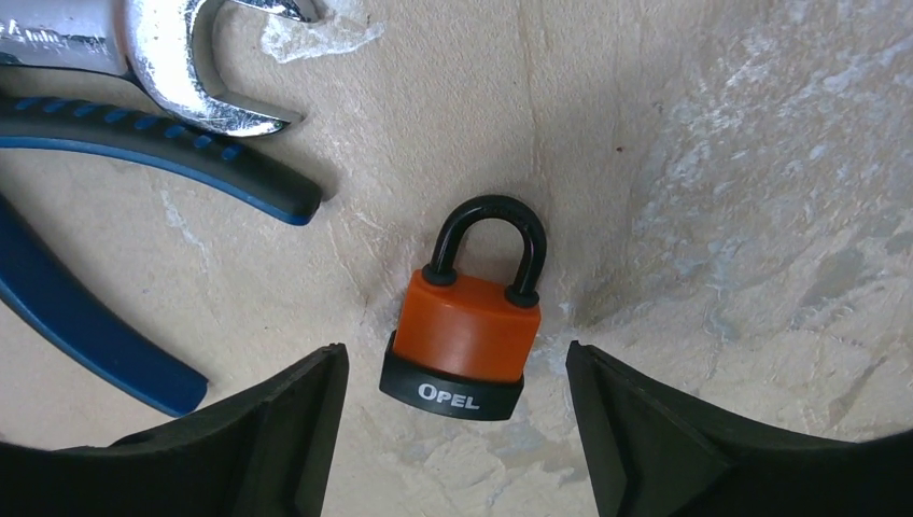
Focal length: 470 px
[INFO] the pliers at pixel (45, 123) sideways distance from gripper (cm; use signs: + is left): +10.6
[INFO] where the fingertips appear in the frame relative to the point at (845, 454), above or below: above
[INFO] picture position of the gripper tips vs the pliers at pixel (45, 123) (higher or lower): lower
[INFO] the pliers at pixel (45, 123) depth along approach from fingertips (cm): 2.6
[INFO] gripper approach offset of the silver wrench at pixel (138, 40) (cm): 3.7
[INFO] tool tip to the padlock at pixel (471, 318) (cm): 1.6
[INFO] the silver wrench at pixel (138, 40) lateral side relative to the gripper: left
